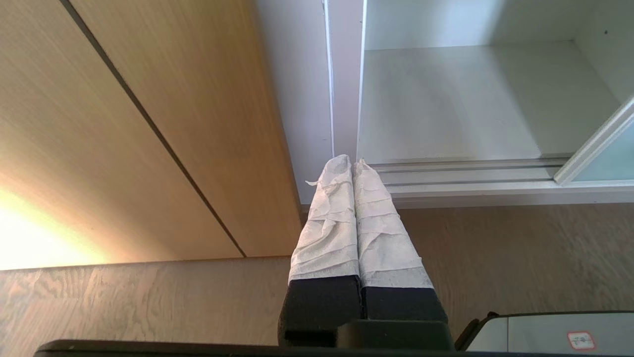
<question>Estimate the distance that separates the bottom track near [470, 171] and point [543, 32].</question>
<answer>67.8 centimetres</answer>
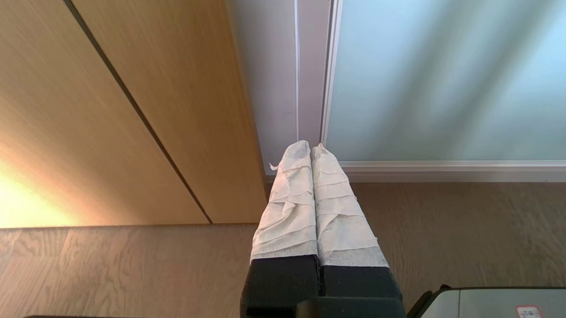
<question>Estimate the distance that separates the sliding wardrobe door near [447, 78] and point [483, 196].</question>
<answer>44.9 centimetres</answer>
